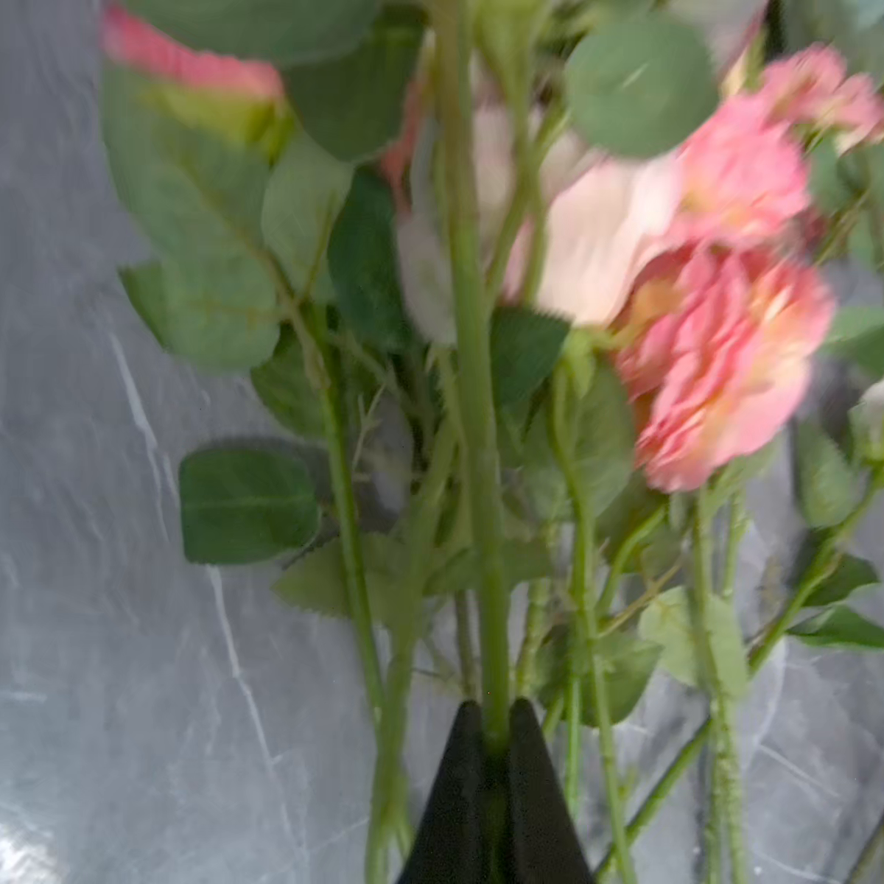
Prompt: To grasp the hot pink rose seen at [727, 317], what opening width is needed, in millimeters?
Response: 55 mm

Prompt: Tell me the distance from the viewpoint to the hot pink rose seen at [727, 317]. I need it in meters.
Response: 0.136 m

